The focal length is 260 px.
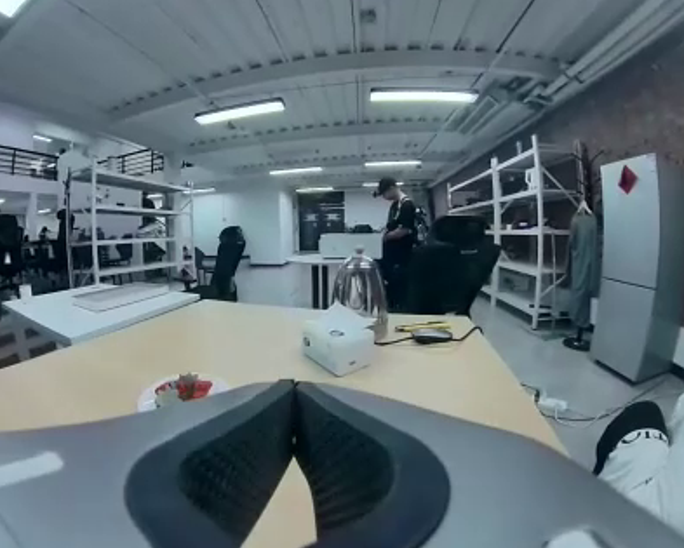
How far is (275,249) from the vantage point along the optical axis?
5090 mm

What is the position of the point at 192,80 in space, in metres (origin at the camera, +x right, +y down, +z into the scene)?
(-1.624, -2.186, 2.208)

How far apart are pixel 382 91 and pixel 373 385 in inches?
112.95

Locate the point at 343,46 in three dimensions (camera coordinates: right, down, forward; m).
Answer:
(0.092, -2.177, 2.028)

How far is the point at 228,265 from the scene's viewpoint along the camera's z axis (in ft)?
7.41

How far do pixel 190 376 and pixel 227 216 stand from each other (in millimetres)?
5420

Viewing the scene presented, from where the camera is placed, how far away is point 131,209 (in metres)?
2.62

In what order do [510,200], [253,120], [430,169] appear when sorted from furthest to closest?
[430,169], [253,120], [510,200]

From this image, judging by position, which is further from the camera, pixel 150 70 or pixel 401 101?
pixel 401 101

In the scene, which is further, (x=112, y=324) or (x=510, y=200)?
(x=510, y=200)

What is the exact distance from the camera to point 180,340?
1.971ft

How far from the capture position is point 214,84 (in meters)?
2.26

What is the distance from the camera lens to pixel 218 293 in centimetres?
223.4

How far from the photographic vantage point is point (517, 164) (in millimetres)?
2732

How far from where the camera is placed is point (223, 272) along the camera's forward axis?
223.6 cm

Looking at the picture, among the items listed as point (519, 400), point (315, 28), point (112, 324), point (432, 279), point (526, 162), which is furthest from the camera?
point (526, 162)

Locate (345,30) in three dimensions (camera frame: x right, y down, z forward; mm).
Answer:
(111, -2150, 1809)

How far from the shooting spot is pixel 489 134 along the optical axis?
3785 mm

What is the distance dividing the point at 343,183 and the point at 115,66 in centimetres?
410.7

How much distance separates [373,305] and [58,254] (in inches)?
161.28

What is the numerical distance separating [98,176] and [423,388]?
368.1cm

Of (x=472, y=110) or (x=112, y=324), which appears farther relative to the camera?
(x=472, y=110)

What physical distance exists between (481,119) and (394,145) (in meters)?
1.77
